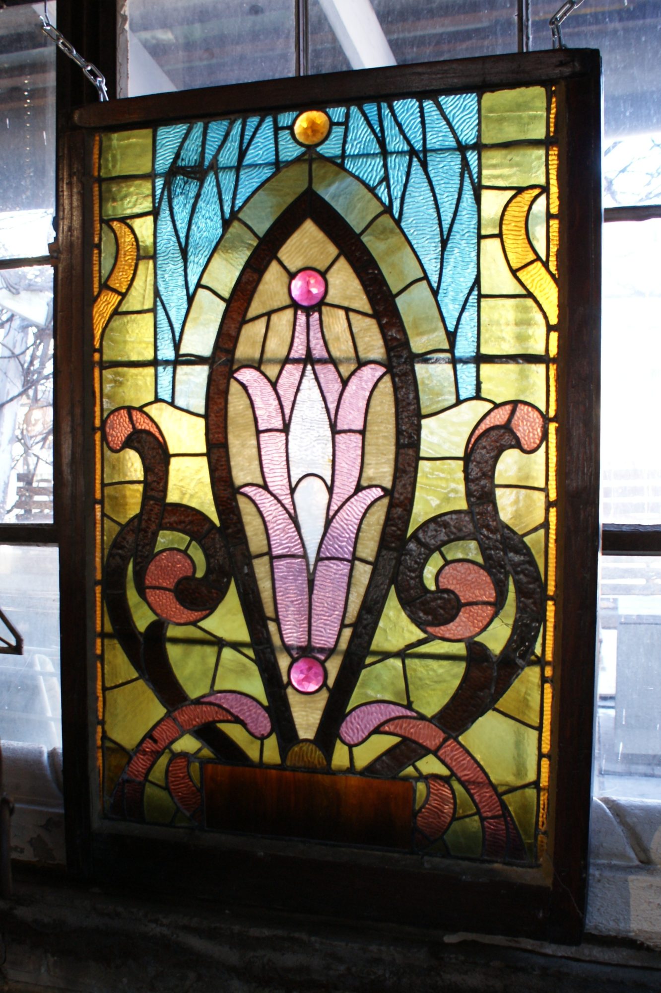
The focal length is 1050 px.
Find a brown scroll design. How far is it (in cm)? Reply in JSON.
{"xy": [473, 580], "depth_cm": 117.4}
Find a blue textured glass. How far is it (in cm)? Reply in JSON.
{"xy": [422, 222], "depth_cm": 117.2}
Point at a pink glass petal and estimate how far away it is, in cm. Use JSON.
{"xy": [293, 364], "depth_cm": 120.8}
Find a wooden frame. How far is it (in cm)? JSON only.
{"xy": [574, 622], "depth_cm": 114.7}
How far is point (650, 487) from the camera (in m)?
1.224
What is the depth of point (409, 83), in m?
1.156
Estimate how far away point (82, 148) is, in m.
1.247
